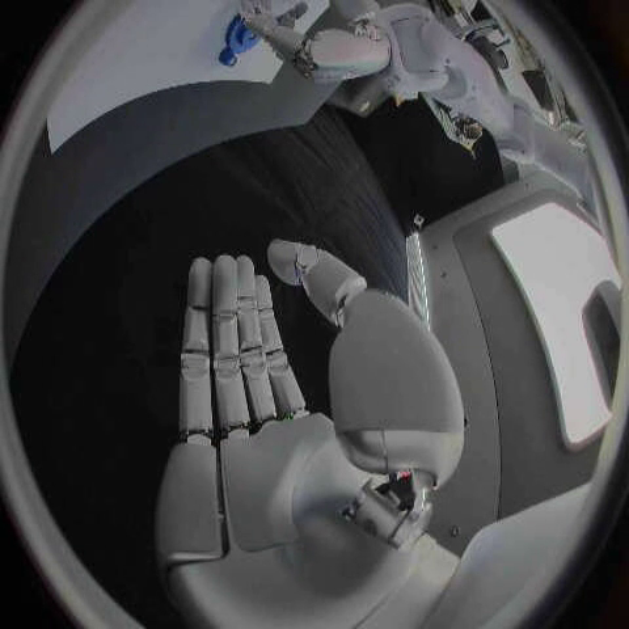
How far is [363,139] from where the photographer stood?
7.131ft

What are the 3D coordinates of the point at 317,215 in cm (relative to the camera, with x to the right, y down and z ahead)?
(5.9, -51.5, 108.5)

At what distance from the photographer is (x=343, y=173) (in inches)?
60.30

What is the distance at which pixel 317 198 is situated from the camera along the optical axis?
44.18 inches

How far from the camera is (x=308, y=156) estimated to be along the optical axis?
3.735ft

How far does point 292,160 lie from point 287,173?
144mm

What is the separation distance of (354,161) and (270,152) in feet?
4.81

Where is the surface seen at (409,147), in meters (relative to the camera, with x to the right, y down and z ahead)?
(1.593, -2.110, 2.040)

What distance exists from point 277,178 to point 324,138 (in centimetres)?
99.0

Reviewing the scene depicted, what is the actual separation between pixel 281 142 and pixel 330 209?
1.723 feet

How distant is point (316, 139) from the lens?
4.208 feet

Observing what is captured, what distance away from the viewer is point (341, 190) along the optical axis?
1416mm

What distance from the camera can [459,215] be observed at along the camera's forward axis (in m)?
2.28

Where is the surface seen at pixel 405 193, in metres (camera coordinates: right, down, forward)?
(1.721, -1.720, 2.583)

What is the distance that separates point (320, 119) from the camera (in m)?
1.44

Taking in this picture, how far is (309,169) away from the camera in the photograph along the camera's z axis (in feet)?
3.66
